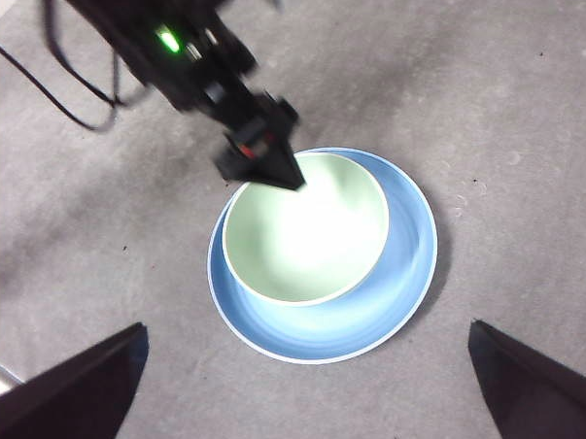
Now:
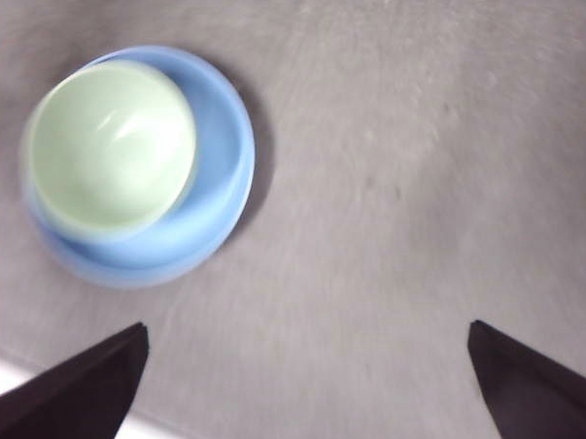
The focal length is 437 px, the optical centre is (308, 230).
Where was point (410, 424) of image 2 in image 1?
out of view
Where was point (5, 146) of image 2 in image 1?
[102, 203]
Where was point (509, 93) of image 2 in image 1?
[534, 167]
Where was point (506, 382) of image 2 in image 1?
on the gripper
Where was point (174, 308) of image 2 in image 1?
[211, 344]
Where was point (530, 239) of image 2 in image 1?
[566, 295]
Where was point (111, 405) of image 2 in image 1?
on the gripper
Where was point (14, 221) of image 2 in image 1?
[92, 262]
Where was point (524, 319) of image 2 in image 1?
hidden
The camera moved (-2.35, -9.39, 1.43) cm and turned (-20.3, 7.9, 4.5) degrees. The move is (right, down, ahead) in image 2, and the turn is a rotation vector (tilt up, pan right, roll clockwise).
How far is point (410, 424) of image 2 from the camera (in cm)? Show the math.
Match in image 1: out of view, so can't triangulate
Estimated depth ≈ 33.8 cm
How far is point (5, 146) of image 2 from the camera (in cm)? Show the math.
Match in image 1: (102, 203)
Lens distortion: small
Without the rotation = (102, 203) rotated by (20.3, -7.9, -4.5) degrees = (-9, 50)
Disparity in y = 50 − 146 = -96 px
Pixels from centre = 50 − 230 = -180 px
Depth = (focal length × move down − pixels from centre × move ahead) ÷ disparity = (437 × (-9.39) − (-180) × 1.43) ÷ (-96) = (-4103.43 − (-257.4)) ÷ (-96) = -3846.03 ÷ (-96) = 40.1 cm
